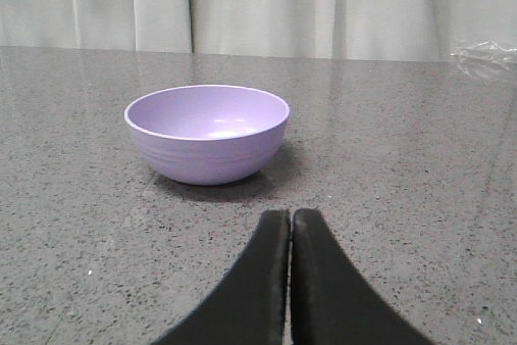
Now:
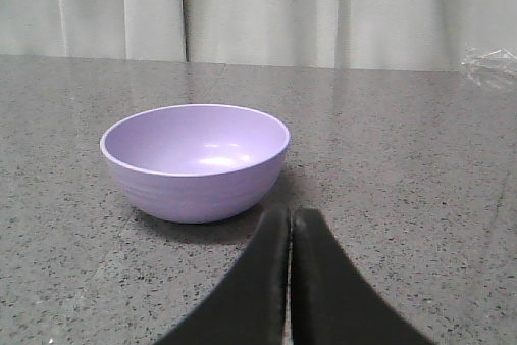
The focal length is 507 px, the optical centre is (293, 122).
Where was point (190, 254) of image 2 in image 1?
[203, 210]
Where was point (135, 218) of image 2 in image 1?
[154, 182]
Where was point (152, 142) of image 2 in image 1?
[167, 117]
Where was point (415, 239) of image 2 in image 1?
[399, 198]
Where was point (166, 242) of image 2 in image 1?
[183, 200]
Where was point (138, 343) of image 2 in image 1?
[163, 274]
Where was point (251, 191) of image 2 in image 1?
[256, 155]
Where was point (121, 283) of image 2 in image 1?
[146, 231]
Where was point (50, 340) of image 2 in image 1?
[89, 272]
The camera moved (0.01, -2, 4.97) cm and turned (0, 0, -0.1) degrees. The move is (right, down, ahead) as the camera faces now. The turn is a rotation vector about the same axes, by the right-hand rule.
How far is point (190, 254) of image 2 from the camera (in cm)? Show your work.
In image 1: (203, 210)
Lens distortion: small
With the camera's turn undone = (203, 210) rotated by (0, 0, 0.1) degrees = (203, 210)
Parallax in y = 210 - 254 = -44 px
Pixels from centre = 210 - 122 = 88 px
Depth = (focal length * move down - pixels from centre * move ahead) / parallax = (507 * (-2) - 88 * 4.97) / (-44) = (-1014 - 437.36) / (-44) = -1451.36 / (-44) = 33.0 cm
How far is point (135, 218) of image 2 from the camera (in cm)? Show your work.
In image 1: (154, 182)
Lens distortion: small
With the camera's turn undone = (154, 182) rotated by (0, 0, 0.1) degrees = (154, 182)
Parallax in y = 182 - 218 = -36 px
Pixels from centre = 182 - 122 = 60 px
Depth = (focal length * move down - pixels from centre * move ahead) / parallax = (507 * (-2) - 60 * 4.97) / (-36) = (-1014 - 298.2) / (-36) = -1312.2 / (-36) = 36.5 cm
